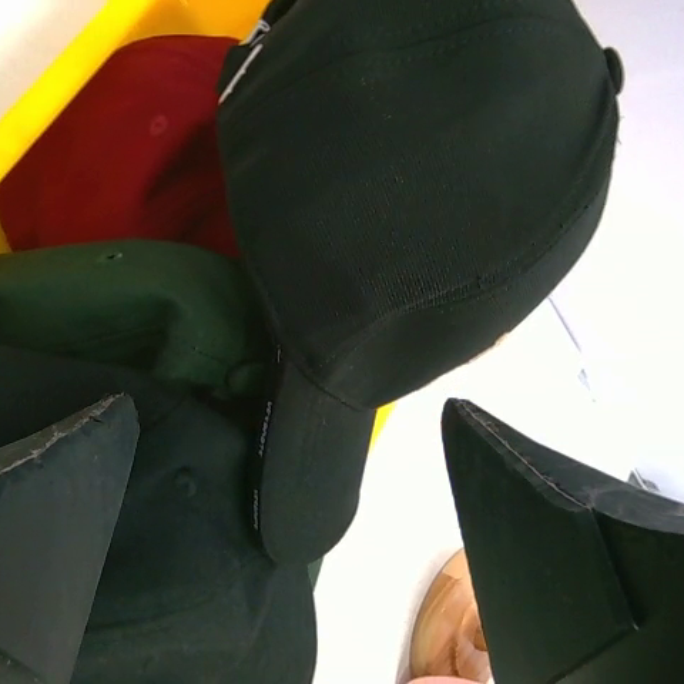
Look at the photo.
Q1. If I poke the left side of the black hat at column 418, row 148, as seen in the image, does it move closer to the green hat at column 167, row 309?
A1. no

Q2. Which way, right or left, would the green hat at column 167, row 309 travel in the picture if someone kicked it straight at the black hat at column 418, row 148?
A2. right

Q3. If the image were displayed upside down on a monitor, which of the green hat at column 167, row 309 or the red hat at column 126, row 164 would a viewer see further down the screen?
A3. the red hat

